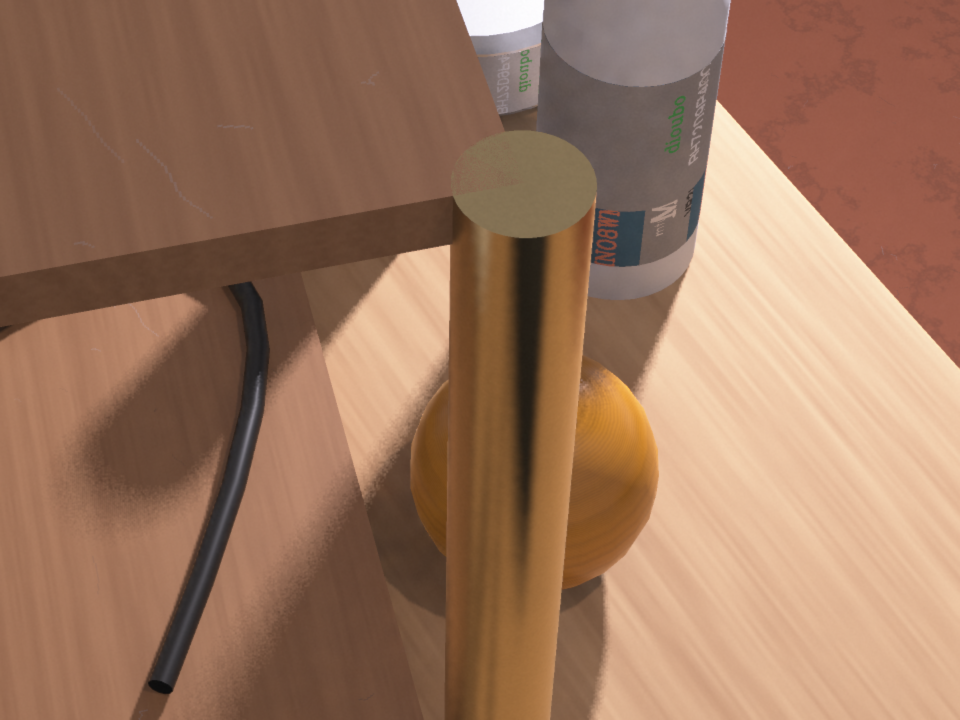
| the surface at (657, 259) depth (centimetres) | 63.8 |
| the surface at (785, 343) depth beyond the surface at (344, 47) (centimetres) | 31.3 |
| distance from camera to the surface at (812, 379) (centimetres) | 63.2 |
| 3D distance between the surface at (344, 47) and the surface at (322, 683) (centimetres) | 26.2 |
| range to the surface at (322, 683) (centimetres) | 55.5 |
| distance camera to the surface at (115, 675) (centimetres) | 55.5 |
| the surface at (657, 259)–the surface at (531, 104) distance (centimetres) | 8.0 |
